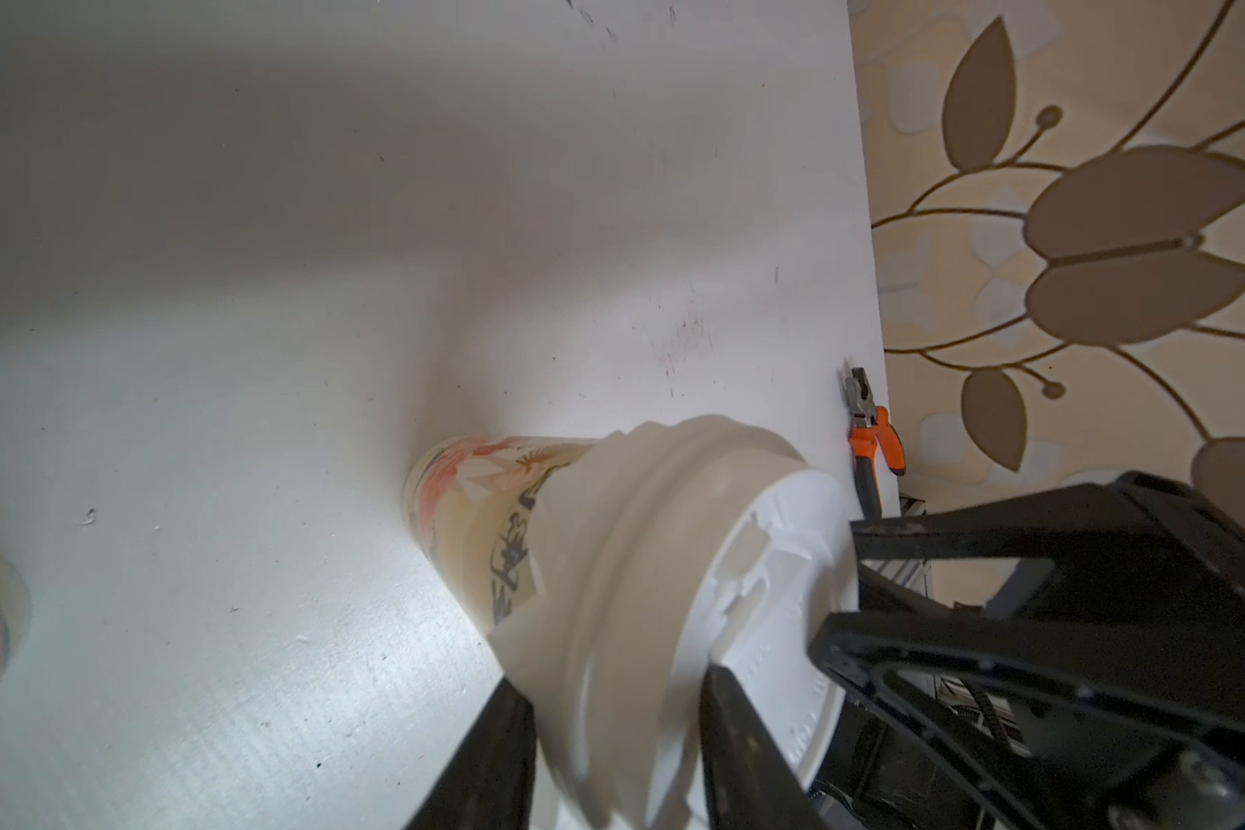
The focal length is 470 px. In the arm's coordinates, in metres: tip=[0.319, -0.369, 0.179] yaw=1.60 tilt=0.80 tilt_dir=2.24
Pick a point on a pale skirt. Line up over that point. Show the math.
Pale skirt: pixel (529, 663)
Spot straight below the gripper: (618, 692)
Gap right in the picture ≈ -0.017 m
Gap up in the picture ≈ 0.008 m
Picture right, in the arm's axes = (cos(yaw), sin(yaw)) = (cos(1.60), sin(1.60)) = (-0.029, 1.000)
Picture up, in the arm's axes = (-sin(yaw), cos(yaw)) = (-1.000, -0.029)
Move = gap right * picture right + gap up * picture up = -0.017 * (-0.029, 1.000) + 0.008 * (-1.000, -0.029) = (-0.008, -0.017) m
Target = tip + move = (0.319, -0.369) + (-0.008, -0.017) = (0.311, -0.386) m
Length of the move = sqrt((-0.008)^2 + (-0.017)^2) = 0.019 m
Lined up to begin with (within 0.02 m)? 0.019 < 0.02, so yes
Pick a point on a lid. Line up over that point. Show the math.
Lid: pixel (674, 560)
Spot straight below the gripper: (618, 692)
Gap right in the picture ≈ 0.002 m
Gap up in the picture ≈ 0.028 m
Picture right, in the arm's axes = (cos(yaw), sin(yaw)) = (cos(1.60), sin(1.60)) = (-0.029, 1.000)
Picture up, in the arm's axes = (-sin(yaw), cos(yaw)) = (-1.000, -0.029)
Move = gap right * picture right + gap up * picture up = 0.002 * (-0.029, 1.000) + 0.028 * (-1.000, -0.029) = (-0.028, 0.001) m
Target = tip + move = (0.319, -0.369) + (-0.028, 0.001) = (0.291, -0.368) m
Length of the move = sqrt((-0.028)^2 + 0.001^2) = 0.028 m
Lined up to begin with (within 0.02 m)? 0.028 >= 0.02, so no
